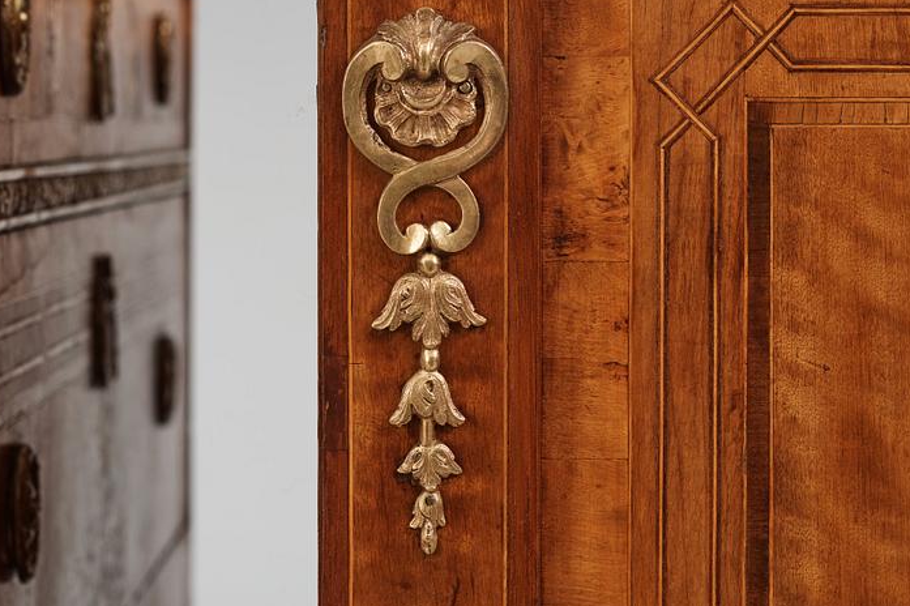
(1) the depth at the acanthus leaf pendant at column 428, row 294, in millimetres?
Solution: 914
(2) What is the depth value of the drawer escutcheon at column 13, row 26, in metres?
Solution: 1.193
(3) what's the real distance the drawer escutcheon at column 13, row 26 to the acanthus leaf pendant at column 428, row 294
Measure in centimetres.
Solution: 38.0
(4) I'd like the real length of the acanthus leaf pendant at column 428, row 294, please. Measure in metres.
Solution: 0.222
